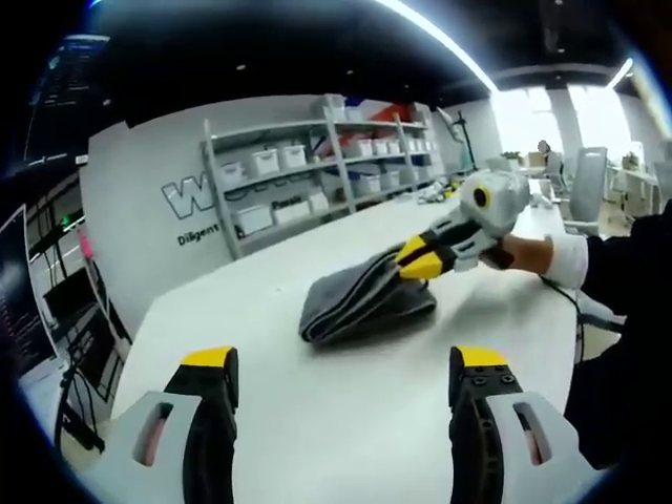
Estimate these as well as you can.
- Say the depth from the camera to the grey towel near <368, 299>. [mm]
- approximately 277 millimetres
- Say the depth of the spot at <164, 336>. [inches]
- approximately 16.5 inches
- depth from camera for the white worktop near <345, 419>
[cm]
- approximately 17.7 centimetres
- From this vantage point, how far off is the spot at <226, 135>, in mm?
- approximately 1805 millimetres
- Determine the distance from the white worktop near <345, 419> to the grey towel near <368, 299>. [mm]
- approximately 149 millimetres
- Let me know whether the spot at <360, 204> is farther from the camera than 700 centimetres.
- no
